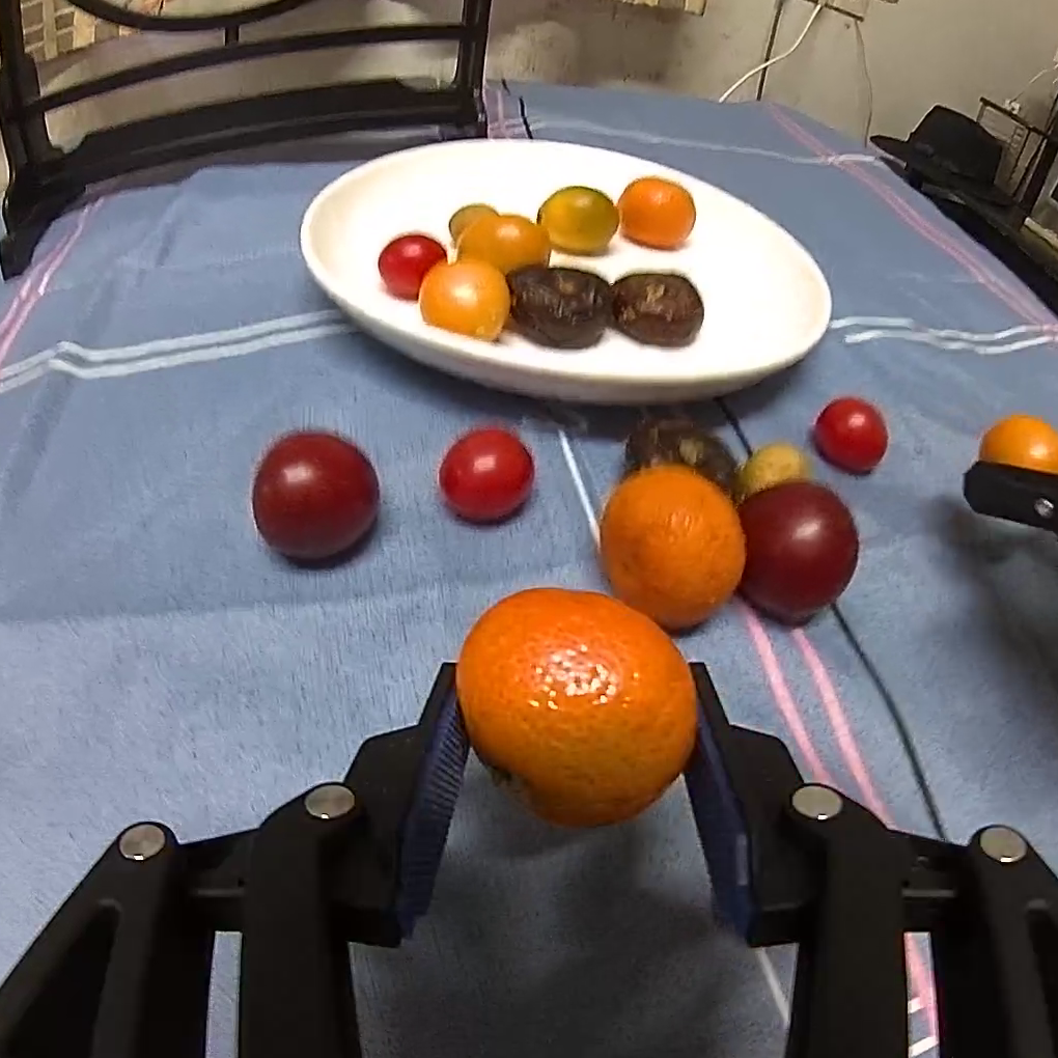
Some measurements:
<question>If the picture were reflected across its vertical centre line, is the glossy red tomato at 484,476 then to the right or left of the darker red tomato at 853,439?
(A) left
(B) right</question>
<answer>(B)</answer>
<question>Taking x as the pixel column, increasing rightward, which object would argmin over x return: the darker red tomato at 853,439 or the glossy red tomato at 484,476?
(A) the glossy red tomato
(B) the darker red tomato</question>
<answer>(A)</answer>
